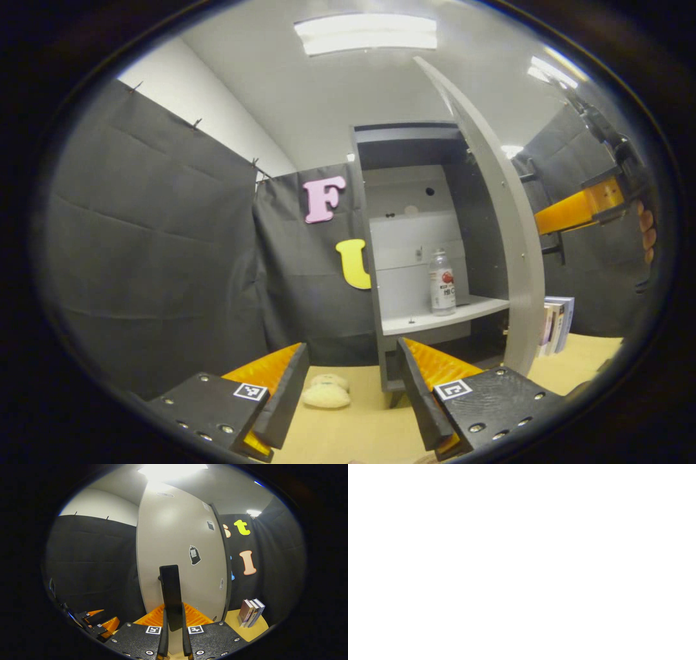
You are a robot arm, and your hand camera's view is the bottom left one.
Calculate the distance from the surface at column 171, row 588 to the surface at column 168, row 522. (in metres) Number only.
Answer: 0.128
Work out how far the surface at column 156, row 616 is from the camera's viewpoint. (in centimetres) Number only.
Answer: 8.4
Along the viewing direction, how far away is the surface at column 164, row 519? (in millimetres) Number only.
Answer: 138
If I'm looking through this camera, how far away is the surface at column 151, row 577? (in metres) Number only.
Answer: 0.117
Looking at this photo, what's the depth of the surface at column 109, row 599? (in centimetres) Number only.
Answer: 38.6
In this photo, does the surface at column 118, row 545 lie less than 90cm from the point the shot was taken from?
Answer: yes
